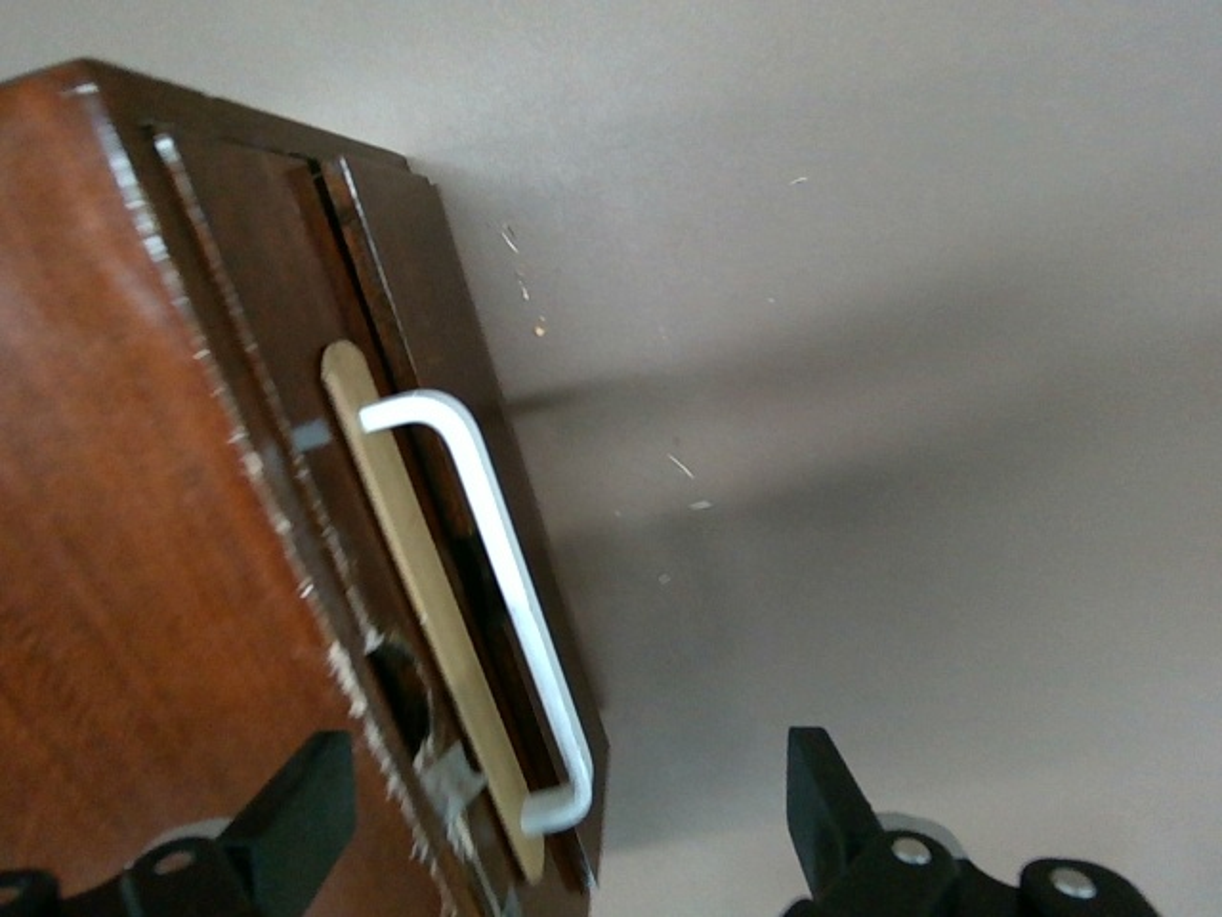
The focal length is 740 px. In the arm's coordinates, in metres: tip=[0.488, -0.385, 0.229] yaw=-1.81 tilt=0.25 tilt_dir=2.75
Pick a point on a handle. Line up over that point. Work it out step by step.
Handle: at (554, 810)
Going straight down, the gripper lands at: (614, 437)
Error right in the picture: about -0.015 m
Error up in the picture: about -0.082 m
Picture right, in the arm's axes = (cos(yaw), sin(yaw)) = (cos(-1.81), sin(-1.81)) = (-0.237, -0.972)
Picture up, in the arm's axes = (-sin(yaw), cos(yaw)) = (0.972, -0.237)
Move = error right * picture right + error up * picture up = -0.015 * (-0.237, -0.972) + (-0.082) * (0.972, -0.237) = (-0.076, 0.034) m
Target = tip + move = (0.488, -0.385) + (-0.076, 0.034) = (0.412, -0.351) m
Length of the move = sqrt((-0.076)^2 + 0.034^2) = 0.083 m
Lined up before moving (within 0.02 m)? 0.083 >= 0.02, so no
